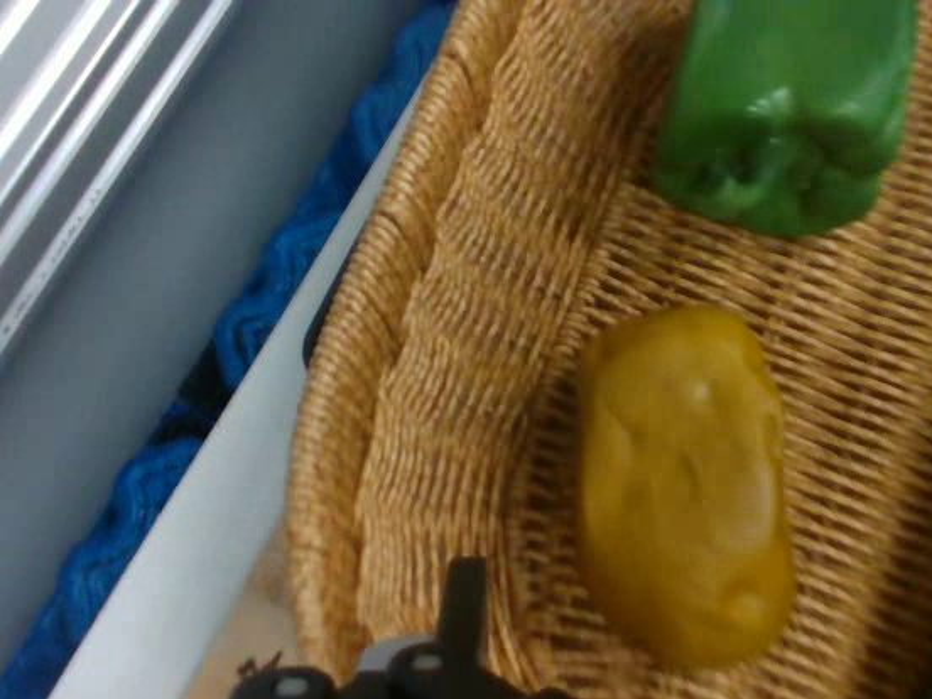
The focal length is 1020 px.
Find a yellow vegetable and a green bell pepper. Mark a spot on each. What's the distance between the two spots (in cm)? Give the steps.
Yellow vegetable: pixel (686, 480), depth ~ 24.6 cm
Green bell pepper: pixel (787, 110), depth ~ 26.4 cm
Offset in the image plane ~ 9.8 cm
Depth offset = 26.4 - 24.6 = 1.8 cm
Distance = sqrt(offset in the image plane**2 + depth offset**2) = sqrt(9.8**2 + 1.8**2) = 10.0 cm
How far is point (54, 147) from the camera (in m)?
0.444
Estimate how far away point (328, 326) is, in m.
0.244
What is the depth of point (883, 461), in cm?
29.3
